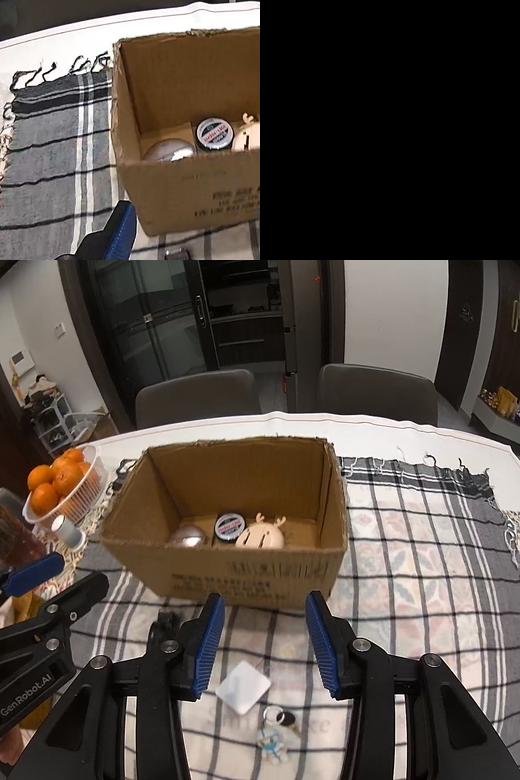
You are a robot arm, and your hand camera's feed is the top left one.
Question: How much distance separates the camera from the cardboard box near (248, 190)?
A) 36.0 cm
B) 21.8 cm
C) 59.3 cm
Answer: B)

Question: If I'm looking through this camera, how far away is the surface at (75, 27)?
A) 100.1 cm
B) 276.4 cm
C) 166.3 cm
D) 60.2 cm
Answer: D)

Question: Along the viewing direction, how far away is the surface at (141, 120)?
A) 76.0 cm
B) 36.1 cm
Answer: B)

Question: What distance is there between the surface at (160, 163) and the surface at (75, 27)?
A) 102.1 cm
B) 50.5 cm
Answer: B)

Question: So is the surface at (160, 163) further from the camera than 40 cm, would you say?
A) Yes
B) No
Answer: B)

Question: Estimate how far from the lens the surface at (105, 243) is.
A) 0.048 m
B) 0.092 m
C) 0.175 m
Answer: B)

